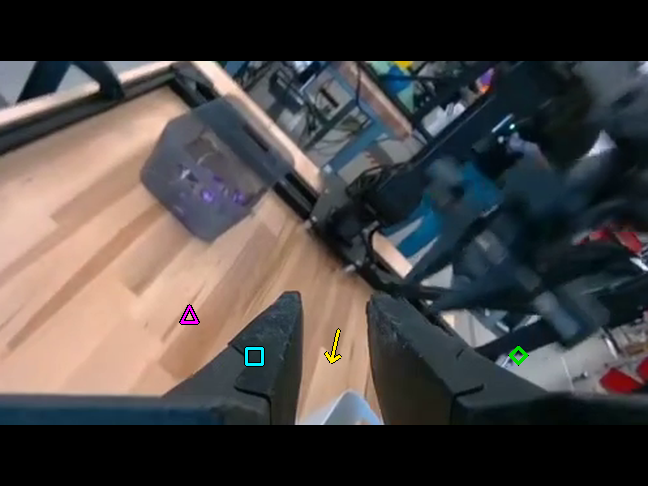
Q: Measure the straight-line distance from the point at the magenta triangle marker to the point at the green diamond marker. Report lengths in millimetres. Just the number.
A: 591
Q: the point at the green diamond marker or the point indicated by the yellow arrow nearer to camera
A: point indicated by the yellow arrow
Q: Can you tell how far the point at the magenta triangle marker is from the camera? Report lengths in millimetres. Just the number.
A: 446
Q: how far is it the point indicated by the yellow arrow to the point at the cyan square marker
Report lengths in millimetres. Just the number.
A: 525
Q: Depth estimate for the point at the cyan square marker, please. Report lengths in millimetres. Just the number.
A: 69
